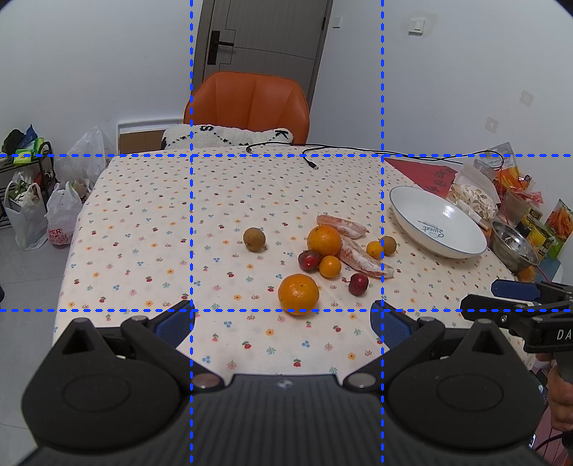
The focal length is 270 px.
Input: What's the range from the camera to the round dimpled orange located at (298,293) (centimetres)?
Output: approx. 24.1 centimetres
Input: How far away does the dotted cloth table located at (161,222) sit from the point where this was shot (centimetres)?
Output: approx. 33.1 centimetres
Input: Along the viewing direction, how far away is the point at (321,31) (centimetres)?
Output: approx. 146.9 centimetres
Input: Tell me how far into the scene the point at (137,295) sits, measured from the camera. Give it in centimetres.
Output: approx. 23.4 centimetres
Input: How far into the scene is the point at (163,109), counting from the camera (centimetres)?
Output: approx. 143.6 centimetres
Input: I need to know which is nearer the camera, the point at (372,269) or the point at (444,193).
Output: the point at (372,269)
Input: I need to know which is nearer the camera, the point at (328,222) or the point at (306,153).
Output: the point at (328,222)
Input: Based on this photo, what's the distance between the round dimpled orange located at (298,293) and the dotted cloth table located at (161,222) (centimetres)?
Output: approx. 21.2 centimetres
